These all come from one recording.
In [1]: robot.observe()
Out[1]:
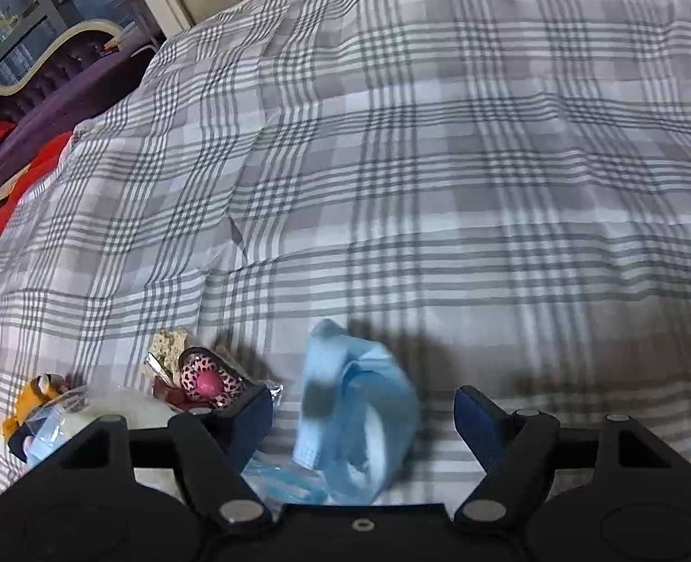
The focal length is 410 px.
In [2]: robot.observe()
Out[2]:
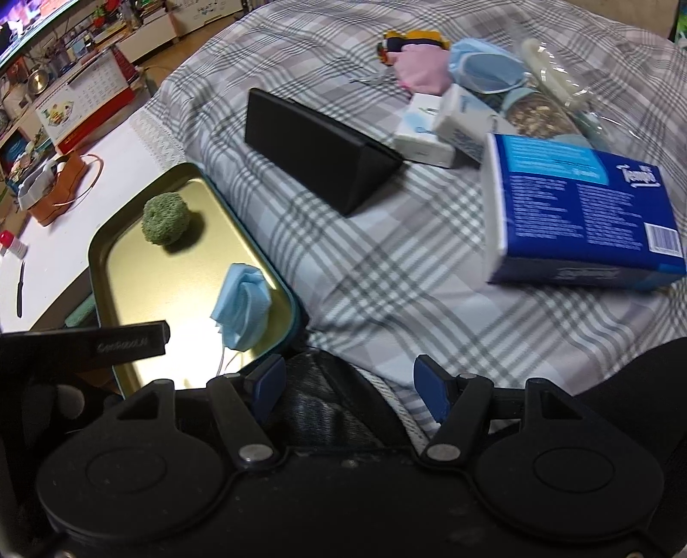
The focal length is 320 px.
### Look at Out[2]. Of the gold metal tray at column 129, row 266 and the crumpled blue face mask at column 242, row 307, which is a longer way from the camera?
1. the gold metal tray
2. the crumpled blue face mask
1

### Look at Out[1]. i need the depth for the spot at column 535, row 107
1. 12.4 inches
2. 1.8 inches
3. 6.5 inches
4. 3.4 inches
1

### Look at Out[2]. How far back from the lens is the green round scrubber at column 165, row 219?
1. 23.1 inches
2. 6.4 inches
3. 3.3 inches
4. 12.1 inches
4

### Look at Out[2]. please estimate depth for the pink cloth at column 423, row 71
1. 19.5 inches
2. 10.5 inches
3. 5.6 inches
2

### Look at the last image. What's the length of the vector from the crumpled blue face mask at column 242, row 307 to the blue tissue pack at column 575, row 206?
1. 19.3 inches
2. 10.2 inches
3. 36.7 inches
2

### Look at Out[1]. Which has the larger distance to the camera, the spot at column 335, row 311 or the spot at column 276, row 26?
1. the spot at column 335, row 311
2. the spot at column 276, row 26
2

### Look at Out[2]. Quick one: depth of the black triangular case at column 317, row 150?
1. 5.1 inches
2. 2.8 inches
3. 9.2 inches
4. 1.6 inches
3

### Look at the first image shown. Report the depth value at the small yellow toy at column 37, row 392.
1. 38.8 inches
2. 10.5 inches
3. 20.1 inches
2

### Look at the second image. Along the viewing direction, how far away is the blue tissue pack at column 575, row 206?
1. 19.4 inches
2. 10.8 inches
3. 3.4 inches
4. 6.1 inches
4

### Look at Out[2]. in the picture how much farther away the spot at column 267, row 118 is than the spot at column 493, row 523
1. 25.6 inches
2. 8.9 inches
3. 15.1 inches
2

